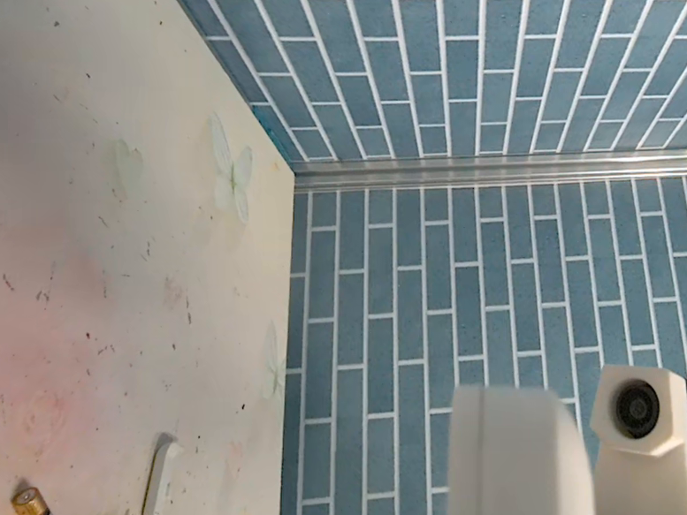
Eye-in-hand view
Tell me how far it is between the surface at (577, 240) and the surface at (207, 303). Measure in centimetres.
Estimated: 51.1 centimetres.
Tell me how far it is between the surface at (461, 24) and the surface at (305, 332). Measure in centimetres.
Estimated: 46.5 centimetres.
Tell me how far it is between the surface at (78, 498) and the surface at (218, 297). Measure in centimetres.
Estimated: 22.1 centimetres.
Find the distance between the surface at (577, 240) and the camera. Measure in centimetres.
Roughly 82.0 centimetres from the viewpoint.
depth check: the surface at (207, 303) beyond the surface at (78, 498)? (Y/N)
Y
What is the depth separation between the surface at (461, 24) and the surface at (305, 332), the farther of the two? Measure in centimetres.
The gap is 30.9 centimetres.
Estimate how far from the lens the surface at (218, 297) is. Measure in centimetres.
It's about 60.2 centimetres away.
